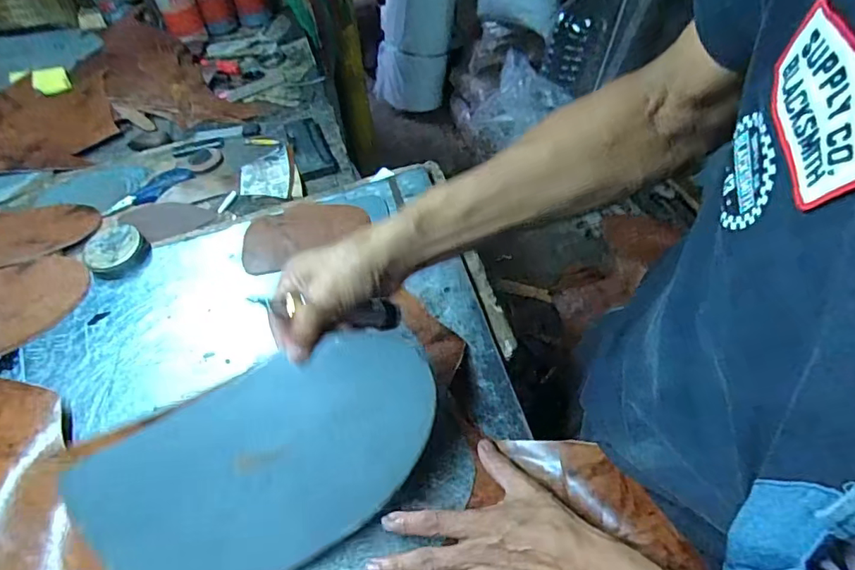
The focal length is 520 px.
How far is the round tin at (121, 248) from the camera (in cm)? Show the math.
Edges: (90, 272), (141, 232)
Actual size: about 8.4 cm
Size in the image = sqrt((141 - 90)^2 + (272 - 232)^2) = 65 px
Distance from the camera = focal length * actual size / size in the image = 520 * 8.4 / 65 = 67.2 cm
